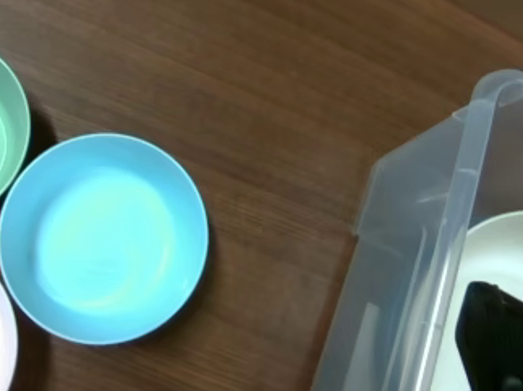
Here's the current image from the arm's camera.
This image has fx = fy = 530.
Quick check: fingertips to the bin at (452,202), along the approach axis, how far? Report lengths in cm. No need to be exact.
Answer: 15
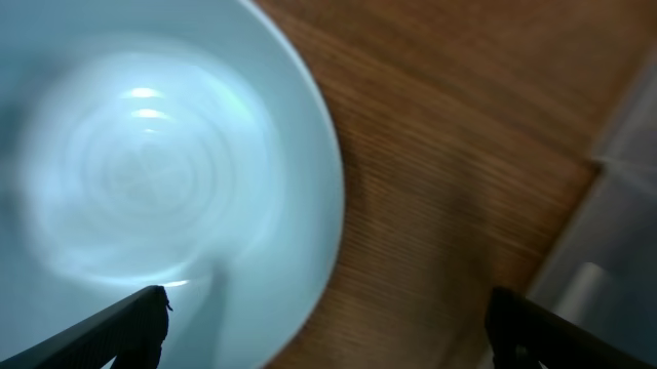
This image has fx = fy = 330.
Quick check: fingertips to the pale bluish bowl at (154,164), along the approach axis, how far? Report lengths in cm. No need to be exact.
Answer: 4
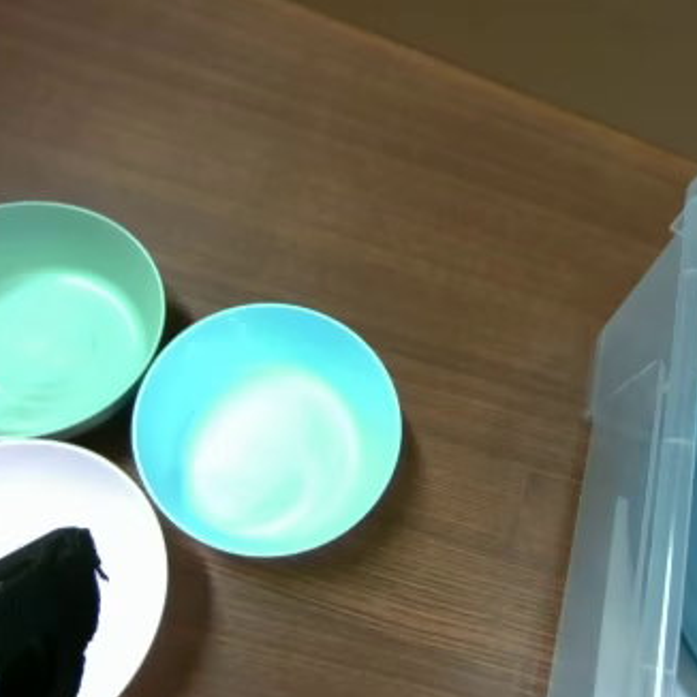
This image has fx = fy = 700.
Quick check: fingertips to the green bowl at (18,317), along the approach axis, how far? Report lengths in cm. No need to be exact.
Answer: 25
